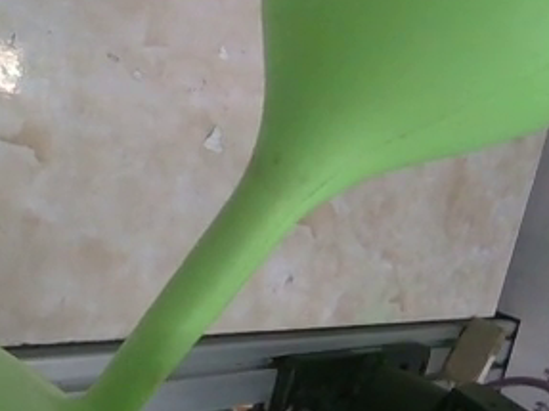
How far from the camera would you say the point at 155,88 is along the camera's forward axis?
1.083 feet

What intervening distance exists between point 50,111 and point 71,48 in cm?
2.6

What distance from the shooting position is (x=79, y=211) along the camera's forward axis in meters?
0.312

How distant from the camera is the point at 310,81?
10.4cm

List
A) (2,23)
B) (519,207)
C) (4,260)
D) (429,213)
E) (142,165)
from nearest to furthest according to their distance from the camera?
(2,23) < (4,260) < (142,165) < (429,213) < (519,207)

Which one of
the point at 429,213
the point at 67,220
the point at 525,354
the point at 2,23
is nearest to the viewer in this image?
the point at 2,23

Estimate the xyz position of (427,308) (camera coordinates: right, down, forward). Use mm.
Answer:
(118, 81, 629)

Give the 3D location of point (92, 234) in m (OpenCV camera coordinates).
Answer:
(-0.079, 0.013, 0.322)

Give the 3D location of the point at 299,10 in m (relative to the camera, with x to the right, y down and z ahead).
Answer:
(0.003, -0.026, 0.103)

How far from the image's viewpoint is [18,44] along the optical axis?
0.267 meters

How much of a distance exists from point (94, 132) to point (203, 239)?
0.708ft

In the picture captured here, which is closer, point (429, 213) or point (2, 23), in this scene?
point (2, 23)

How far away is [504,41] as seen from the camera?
97 mm

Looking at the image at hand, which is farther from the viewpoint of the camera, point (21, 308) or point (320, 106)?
point (21, 308)

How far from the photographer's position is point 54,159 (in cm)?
29.4

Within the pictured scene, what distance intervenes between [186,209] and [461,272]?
36.0 cm

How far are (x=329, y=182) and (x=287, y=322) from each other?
36.7cm

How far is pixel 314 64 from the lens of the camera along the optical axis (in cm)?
10.3

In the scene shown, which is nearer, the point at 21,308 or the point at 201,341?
the point at 21,308

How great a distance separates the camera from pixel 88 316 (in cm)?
33.2

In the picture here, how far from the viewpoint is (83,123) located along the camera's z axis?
0.990ft

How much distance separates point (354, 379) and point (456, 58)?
452mm

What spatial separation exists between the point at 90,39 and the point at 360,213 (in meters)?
0.257
